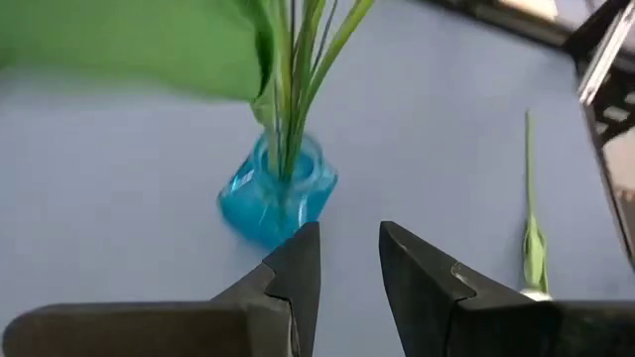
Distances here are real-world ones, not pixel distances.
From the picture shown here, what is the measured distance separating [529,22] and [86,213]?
0.734 m

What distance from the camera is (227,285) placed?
0.897 feet

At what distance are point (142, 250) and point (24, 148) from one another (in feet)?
0.492

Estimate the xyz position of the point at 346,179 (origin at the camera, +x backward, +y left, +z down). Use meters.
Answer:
(-0.352, -0.028, -0.002)

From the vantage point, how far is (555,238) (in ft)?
1.240

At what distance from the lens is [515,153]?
0.433 meters

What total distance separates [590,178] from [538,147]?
3.25 inches

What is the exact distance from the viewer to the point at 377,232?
33.0 cm

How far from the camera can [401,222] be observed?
342mm

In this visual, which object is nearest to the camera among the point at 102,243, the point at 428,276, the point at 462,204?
the point at 428,276

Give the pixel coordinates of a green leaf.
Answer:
[139,50]

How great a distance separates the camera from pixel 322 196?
0.231 m

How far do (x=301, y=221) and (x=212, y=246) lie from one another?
113 mm

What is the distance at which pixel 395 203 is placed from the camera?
351 mm

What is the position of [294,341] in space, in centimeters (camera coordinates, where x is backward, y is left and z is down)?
(-6.1, 0.5, 3.0)

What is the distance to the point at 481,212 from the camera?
37.2cm

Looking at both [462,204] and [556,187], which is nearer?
[462,204]

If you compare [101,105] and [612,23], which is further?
[612,23]
